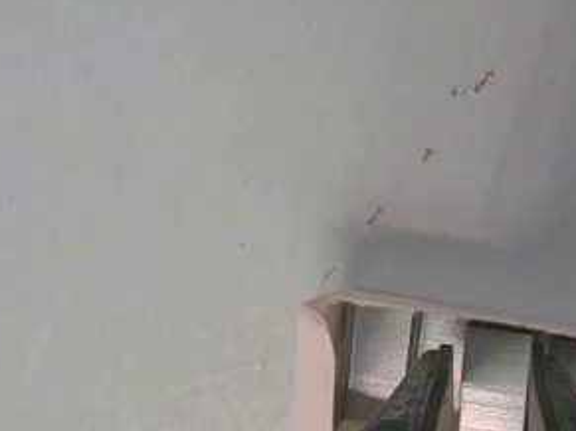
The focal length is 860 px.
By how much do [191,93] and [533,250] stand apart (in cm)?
6.9

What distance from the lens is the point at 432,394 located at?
118 millimetres

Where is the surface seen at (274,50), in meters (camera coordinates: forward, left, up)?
(0.160, 0.002, 0.029)

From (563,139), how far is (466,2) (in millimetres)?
28

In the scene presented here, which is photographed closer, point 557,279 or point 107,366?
point 557,279

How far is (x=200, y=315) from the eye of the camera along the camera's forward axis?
0.579ft

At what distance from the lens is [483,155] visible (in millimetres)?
149

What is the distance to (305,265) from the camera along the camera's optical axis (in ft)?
0.544

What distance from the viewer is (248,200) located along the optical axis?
0.168m

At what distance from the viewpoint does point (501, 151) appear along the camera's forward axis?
0.147 meters

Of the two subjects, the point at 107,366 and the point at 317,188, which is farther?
the point at 107,366

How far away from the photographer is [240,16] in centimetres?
16.1

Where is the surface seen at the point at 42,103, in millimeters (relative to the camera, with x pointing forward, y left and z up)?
(180, 45, 21)

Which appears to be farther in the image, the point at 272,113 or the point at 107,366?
the point at 107,366

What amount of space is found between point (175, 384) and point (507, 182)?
8.1cm

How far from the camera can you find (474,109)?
0.148 metres

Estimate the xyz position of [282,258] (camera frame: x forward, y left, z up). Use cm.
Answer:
(16.7, 0.0, -0.8)

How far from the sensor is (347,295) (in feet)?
0.506

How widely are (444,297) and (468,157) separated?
0.027 meters

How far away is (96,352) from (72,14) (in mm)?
67

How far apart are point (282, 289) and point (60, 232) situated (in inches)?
1.84
